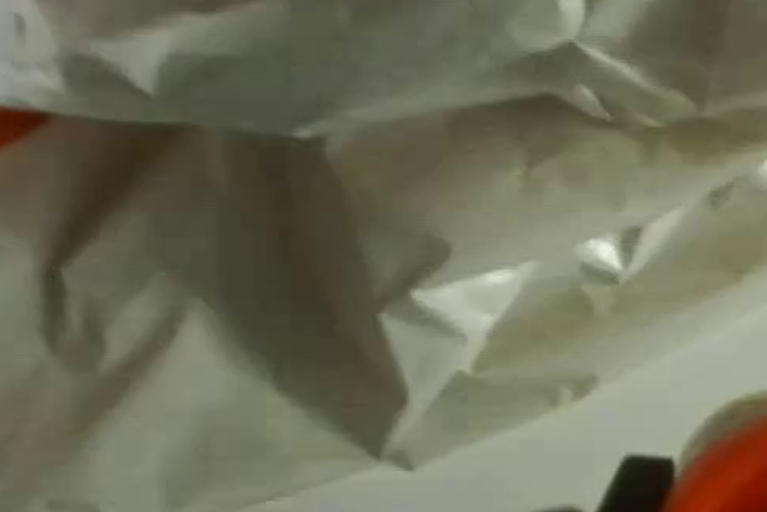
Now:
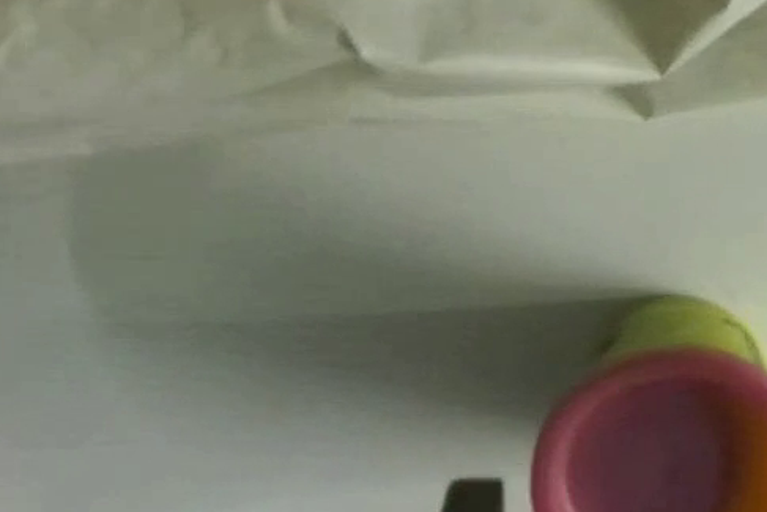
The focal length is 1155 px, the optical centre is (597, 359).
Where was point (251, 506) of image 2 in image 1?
out of view
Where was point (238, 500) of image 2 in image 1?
out of view
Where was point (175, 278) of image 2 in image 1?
out of view
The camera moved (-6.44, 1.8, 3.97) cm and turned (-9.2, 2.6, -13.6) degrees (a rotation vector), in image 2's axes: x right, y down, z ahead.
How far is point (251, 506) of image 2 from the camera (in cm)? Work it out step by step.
Same point in image 1: out of view, so can't triangulate
Depth ≈ 26.5 cm
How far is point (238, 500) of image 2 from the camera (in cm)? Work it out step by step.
Same point in image 1: out of view, so can't triangulate
Depth ≈ 26.5 cm
